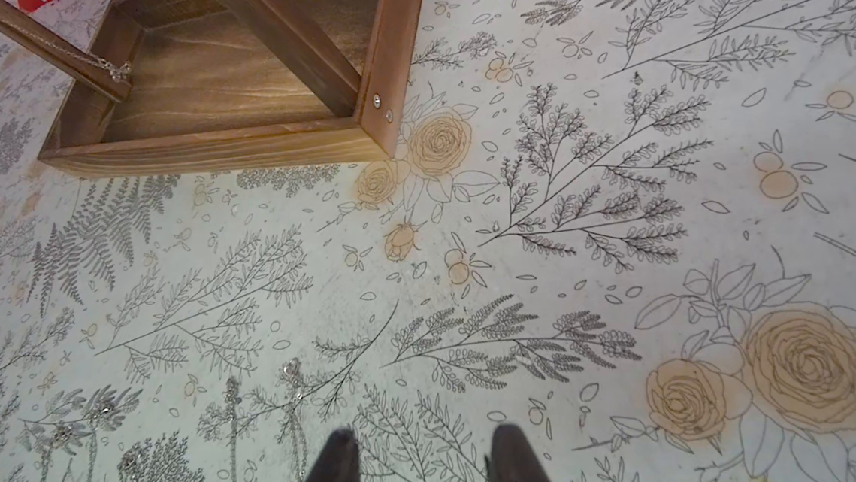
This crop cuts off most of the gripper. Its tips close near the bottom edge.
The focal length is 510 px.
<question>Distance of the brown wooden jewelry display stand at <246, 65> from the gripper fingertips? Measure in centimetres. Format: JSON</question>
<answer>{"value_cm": 31.1}</answer>
